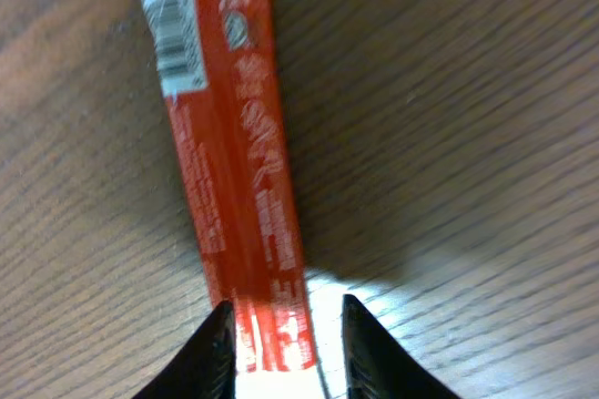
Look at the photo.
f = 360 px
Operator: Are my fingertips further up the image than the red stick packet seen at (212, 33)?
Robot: No.
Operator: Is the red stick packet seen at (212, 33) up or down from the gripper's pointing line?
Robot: Go up.
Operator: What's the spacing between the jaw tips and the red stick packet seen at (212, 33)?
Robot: I'd put it at 7.6 cm.
